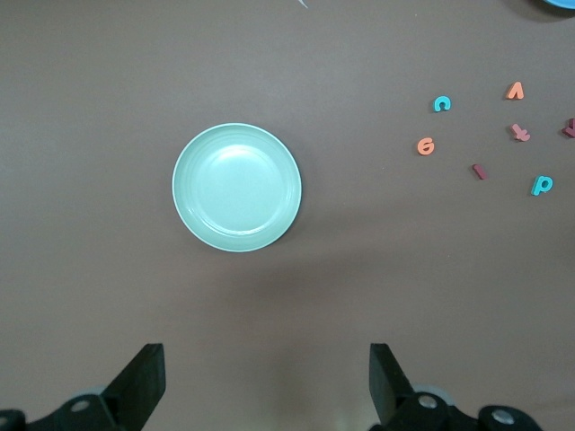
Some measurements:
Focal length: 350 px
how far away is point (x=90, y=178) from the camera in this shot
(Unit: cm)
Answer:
About 55.2 centimetres.
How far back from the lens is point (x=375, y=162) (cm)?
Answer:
About 54.6 centimetres.
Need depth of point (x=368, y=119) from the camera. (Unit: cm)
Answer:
About 53.3 centimetres.
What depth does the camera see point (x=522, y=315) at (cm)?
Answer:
About 59.7 centimetres.
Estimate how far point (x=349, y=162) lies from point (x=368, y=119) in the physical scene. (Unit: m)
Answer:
About 0.071 metres.
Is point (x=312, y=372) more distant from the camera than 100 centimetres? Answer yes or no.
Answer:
No.
